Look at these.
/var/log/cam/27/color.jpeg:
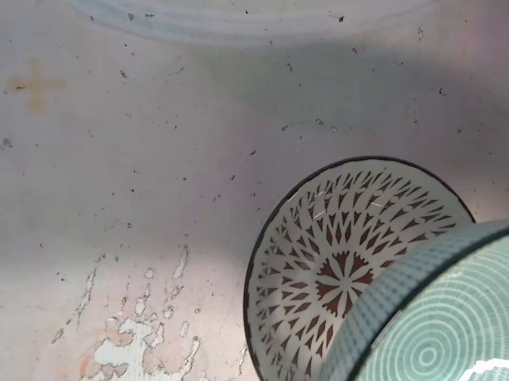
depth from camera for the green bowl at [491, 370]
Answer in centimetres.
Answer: approximately 12.0 cm
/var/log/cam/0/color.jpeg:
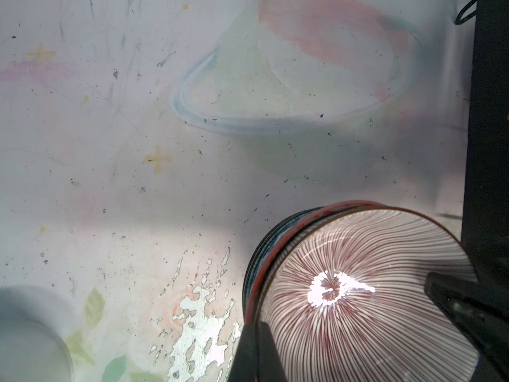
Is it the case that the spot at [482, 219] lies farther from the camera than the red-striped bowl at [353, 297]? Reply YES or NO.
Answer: YES
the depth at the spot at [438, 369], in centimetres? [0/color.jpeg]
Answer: approximately 11.4 cm
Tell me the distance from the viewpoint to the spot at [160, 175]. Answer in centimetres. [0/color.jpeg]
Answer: approximately 20.5 cm
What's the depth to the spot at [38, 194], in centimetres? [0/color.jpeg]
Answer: approximately 19.2 cm
